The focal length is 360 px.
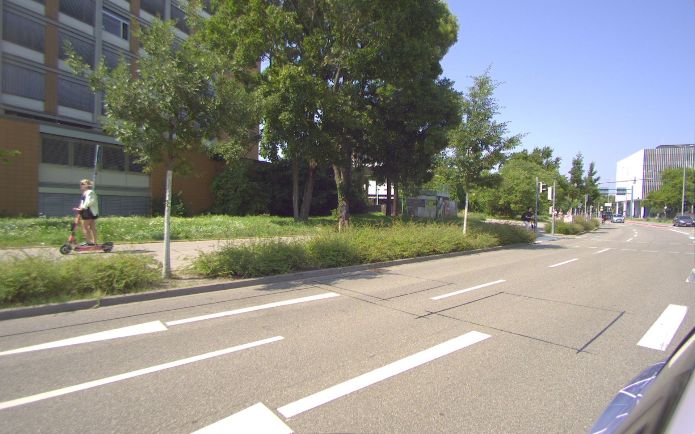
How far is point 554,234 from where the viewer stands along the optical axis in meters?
23.3

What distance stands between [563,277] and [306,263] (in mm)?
6067

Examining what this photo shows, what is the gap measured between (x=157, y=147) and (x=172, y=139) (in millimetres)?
371

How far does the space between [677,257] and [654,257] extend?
68 cm

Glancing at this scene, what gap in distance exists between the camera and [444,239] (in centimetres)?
1232

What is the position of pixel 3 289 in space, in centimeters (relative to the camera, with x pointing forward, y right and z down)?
(522, -494, 108)

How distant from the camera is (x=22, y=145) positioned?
17.1 metres

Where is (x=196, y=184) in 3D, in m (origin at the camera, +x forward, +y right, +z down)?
(25.76, -10.48, -1.94)

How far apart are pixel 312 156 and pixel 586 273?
11.4m

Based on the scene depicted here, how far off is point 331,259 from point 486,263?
469 centimetres

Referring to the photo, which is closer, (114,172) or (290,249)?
(290,249)

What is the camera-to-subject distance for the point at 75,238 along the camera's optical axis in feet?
31.1

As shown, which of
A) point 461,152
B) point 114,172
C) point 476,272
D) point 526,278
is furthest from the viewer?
point 114,172

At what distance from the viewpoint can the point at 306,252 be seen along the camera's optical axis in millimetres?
9000

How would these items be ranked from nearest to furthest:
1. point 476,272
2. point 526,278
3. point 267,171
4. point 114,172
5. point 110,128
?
point 110,128, point 526,278, point 476,272, point 114,172, point 267,171

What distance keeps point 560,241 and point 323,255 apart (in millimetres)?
15033

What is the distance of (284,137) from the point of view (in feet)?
60.3

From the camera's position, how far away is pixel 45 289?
5476 millimetres

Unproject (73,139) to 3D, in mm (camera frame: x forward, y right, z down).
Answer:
(19114, -14322, -3764)

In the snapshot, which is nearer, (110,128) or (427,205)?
(110,128)

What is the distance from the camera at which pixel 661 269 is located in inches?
378

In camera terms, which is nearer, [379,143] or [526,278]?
[526,278]

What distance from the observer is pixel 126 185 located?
71.1 feet
